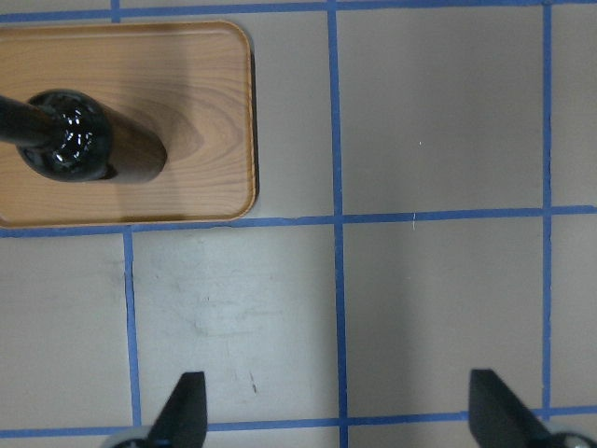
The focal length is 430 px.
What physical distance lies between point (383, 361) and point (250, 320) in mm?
163

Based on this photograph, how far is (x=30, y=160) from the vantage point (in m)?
0.321

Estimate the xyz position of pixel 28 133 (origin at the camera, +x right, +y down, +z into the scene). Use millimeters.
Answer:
(-175, -58, 274)

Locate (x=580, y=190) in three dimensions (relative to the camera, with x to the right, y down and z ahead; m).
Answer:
(0.321, -0.037, 0.497)

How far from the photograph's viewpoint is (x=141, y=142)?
1.355ft

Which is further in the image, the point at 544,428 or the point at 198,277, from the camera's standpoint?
the point at 198,277

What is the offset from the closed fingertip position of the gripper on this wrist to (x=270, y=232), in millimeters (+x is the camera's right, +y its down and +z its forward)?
(-48, -47, 333)

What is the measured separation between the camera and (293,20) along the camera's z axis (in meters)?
0.482

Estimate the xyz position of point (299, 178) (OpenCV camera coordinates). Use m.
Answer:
(-0.003, -0.051, 0.491)

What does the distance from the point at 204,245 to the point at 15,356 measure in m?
0.255

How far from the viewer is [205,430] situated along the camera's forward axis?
0.148 m

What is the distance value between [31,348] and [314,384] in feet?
1.086

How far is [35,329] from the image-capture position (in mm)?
496

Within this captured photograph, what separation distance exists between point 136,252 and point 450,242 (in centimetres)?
36.0

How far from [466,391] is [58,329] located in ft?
1.578

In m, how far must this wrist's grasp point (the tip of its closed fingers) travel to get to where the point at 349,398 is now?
0.377

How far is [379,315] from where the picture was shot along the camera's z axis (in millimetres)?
501

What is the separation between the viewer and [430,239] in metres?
0.497

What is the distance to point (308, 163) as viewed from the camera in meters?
0.490

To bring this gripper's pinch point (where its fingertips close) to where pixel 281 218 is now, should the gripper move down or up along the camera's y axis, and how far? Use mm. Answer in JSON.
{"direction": "up", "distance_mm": 63}

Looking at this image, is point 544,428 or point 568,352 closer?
point 544,428

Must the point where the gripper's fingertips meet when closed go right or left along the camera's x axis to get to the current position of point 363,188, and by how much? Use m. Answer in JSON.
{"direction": "right", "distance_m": 0.057}

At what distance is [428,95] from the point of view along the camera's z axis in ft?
1.603

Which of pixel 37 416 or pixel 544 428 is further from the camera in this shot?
pixel 37 416

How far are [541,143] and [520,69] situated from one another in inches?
3.42
